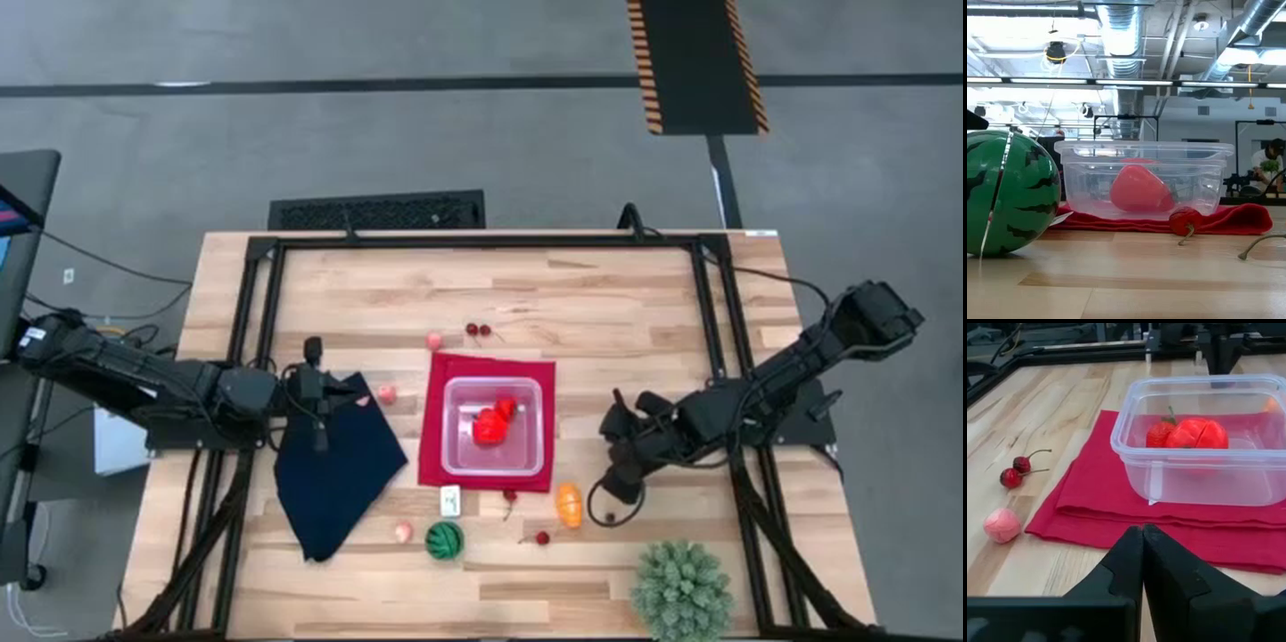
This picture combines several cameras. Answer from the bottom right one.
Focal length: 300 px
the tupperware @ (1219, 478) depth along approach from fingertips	14.5 centimetres
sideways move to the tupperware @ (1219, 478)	right 8.1 centimetres
